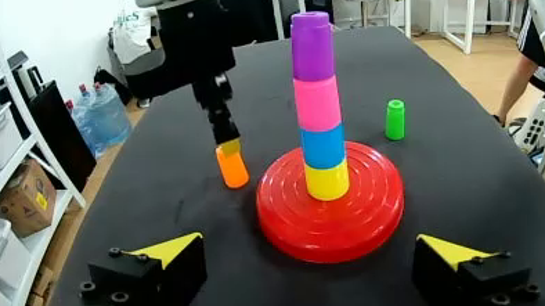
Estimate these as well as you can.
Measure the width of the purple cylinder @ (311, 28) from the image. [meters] 0.031
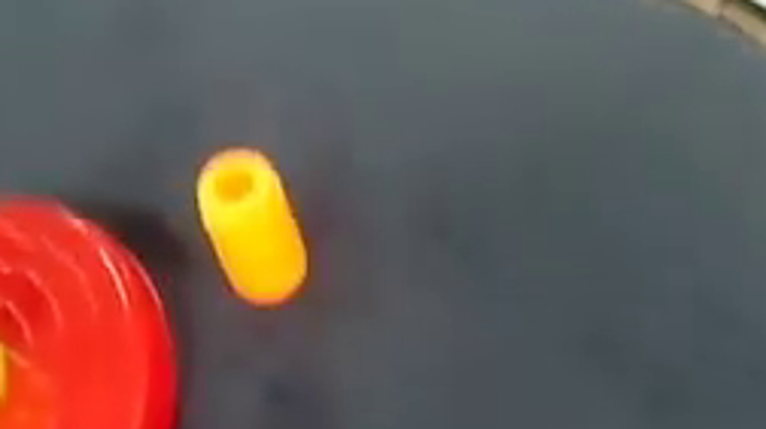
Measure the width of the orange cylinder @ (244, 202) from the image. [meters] 0.028
